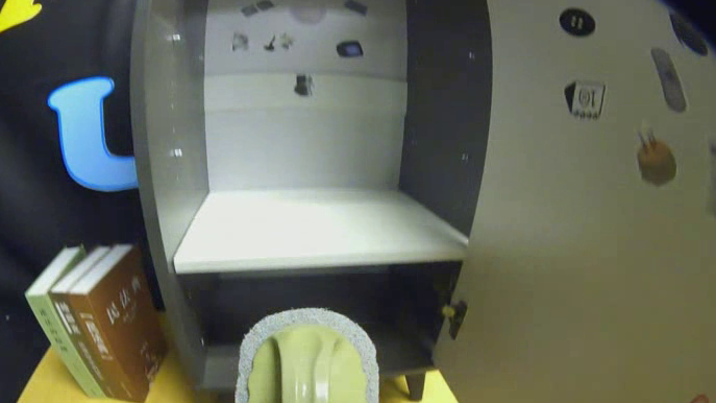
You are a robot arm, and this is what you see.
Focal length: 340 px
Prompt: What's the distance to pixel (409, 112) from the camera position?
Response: 59.6 cm

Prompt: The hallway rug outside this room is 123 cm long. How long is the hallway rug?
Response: 123 cm

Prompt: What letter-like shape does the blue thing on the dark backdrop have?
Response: It is shaped like a letter J or a hook.

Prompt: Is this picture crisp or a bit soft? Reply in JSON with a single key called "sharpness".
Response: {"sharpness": "a bit soft"}

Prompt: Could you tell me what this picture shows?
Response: An open cabinet with a pale shelf and small stickers stands beside a few books, with a pale green and grey gripper or tool in the foreground.

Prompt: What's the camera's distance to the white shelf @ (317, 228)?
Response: 42.6 cm

